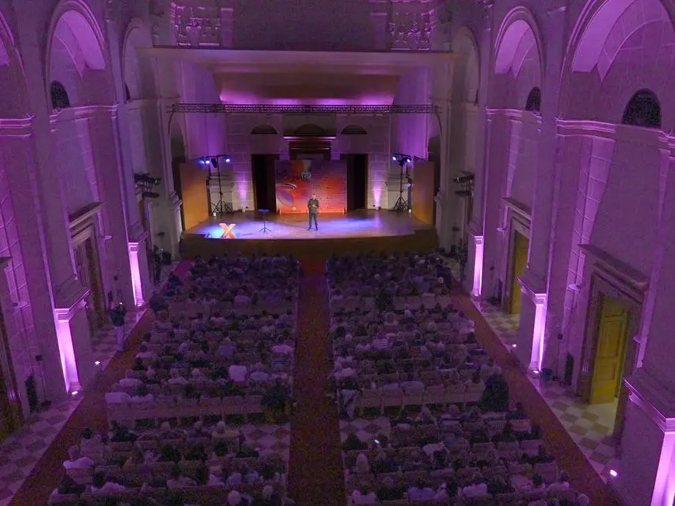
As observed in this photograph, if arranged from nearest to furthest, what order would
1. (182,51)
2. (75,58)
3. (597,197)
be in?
(597,197) → (75,58) → (182,51)

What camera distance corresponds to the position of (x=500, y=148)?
1548 centimetres

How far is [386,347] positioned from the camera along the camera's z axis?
473 inches

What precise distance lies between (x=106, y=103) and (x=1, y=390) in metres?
7.58

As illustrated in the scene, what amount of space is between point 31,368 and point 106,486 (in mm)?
4637

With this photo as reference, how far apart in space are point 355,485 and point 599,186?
713 centimetres

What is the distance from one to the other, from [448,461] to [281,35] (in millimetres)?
17762

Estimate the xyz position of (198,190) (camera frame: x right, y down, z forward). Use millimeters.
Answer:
(-5828, -2645, 23136)

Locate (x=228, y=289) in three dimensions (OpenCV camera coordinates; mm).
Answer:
(-3105, 1039, 15655)

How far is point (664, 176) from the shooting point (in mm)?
8495

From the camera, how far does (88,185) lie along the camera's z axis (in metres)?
14.4

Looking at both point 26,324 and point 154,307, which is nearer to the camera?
point 26,324

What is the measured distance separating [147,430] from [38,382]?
322 centimetres

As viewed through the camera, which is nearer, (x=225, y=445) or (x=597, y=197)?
(x=225, y=445)

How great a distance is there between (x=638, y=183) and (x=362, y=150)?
17616 mm

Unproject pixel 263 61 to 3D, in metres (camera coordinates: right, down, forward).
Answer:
(-2.89, -7.44, 21.40)

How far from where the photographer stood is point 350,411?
34.9 feet

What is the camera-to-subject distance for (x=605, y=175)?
10331mm

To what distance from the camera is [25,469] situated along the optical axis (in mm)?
9492

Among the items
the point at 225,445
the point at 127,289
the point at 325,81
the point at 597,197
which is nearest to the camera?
the point at 225,445

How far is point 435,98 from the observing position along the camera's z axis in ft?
71.3

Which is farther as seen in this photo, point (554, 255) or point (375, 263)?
point (375, 263)

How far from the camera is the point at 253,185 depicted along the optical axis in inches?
1027
